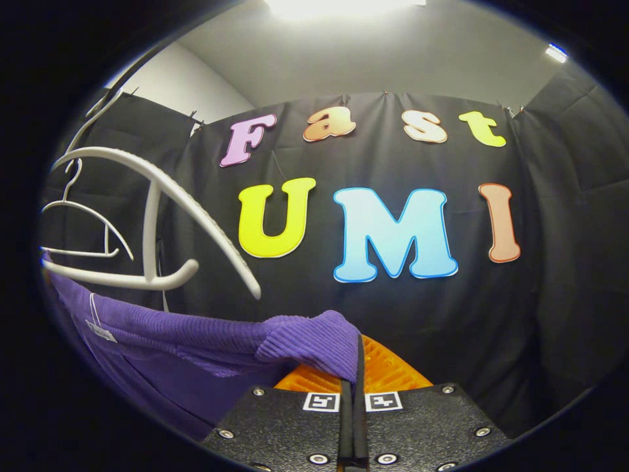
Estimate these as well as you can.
the point at column 346, row 190 camera distance = 631 mm
the point at column 365, row 368 observed depth = 89 mm
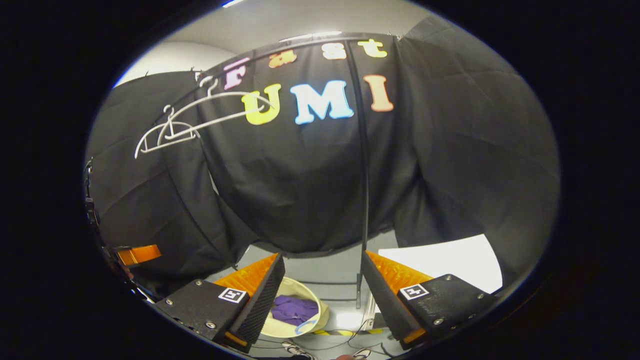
the point at column 416, row 147 camera distance = 890 mm
the point at column 343, row 260 observed depth = 1099 mm
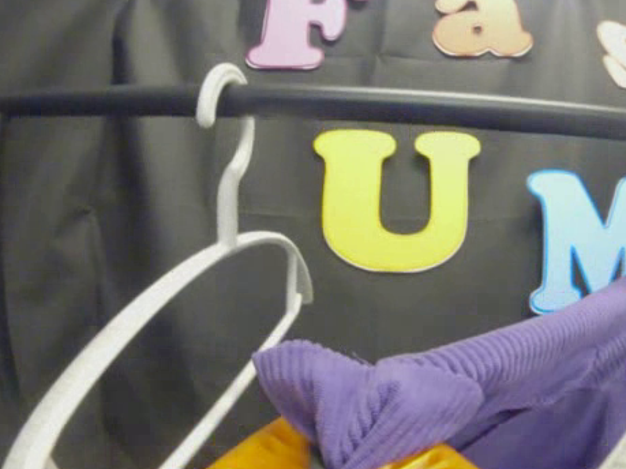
the point at column 51, row 286 camera distance = 764 mm
the point at column 191, row 27 observed depth = 887 mm
